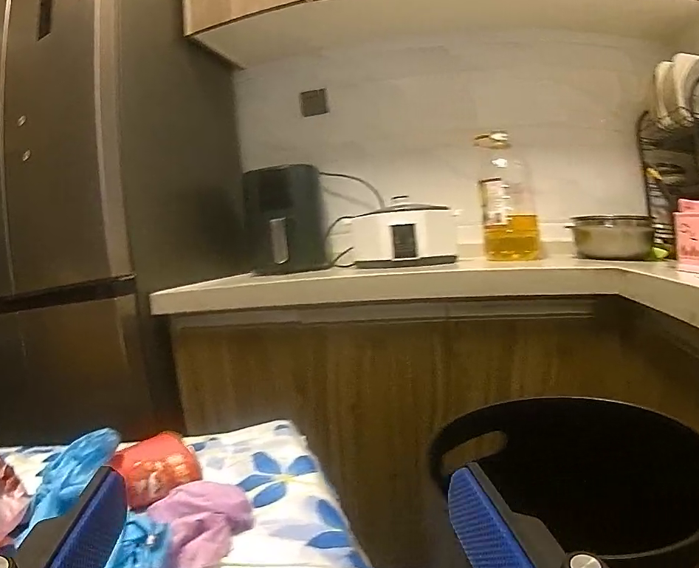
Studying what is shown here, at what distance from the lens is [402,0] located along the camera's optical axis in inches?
42.20

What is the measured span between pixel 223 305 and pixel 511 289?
57.4 cm

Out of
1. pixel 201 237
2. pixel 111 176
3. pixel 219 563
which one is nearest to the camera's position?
pixel 219 563

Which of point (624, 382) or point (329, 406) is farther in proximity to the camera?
point (329, 406)

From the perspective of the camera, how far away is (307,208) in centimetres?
125.3

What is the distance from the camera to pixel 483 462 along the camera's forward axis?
1.180 ft

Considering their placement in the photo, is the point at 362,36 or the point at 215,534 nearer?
the point at 215,534

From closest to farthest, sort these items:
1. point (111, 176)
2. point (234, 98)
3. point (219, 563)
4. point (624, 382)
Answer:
point (219, 563) → point (624, 382) → point (111, 176) → point (234, 98)

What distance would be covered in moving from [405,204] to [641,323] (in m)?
0.681

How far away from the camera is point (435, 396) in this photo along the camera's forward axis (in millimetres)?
859

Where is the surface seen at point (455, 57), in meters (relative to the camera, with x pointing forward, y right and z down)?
(1.309, 0.355, -0.727)

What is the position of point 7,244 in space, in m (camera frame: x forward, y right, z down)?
(0.918, -0.852, -0.137)

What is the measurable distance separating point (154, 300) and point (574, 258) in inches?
40.93

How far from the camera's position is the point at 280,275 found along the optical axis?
1150mm

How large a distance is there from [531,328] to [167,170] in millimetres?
907

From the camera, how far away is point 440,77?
1.327m

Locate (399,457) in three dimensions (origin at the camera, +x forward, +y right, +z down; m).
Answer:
(0.888, 0.110, 0.351)

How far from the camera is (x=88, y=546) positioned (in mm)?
74

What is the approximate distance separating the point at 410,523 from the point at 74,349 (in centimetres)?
86.0

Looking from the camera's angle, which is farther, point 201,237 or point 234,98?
point 234,98

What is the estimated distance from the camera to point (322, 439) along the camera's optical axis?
3.025ft

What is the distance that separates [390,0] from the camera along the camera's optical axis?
1.067 meters

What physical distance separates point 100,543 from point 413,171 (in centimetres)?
137.9
